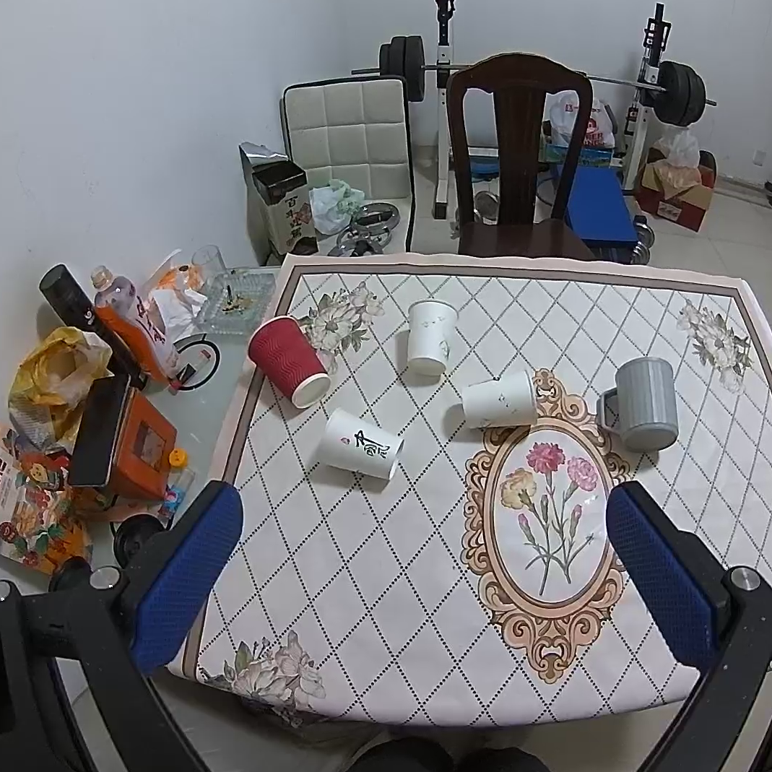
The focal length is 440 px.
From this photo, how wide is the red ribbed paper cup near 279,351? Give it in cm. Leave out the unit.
7
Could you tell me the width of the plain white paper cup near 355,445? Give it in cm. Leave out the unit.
6
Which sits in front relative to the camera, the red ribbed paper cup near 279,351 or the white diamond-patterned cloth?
white diamond-patterned cloth
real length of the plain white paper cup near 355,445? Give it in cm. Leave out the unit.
9
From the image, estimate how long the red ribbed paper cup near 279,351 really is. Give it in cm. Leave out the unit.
13
